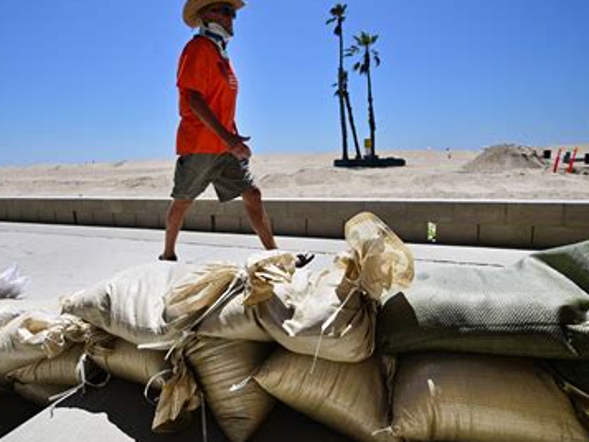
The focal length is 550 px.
If you measured the red t-shirt at column 213, row 91 with a tape, what would you get along its longest side in m? 0.73 m
Say the depth of the red t-shirt at column 213, row 91. Answer in m. 3.52 m
How far off is the straw hat at column 207, row 0 from whoever took this picture in m? 3.50 m
Please tell me the depth of the man walking at column 212, row 119 as seen from the camera. Answer in m. 3.39 m
